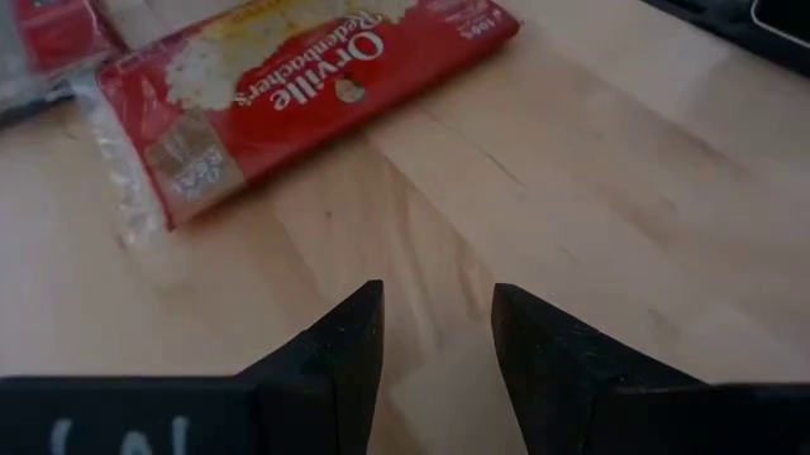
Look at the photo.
Find a red popcorn bag. Give the pixel, then the depth in millimeters. Write can't see it for anything that's not in the picture.
column 285, row 89, 162 mm

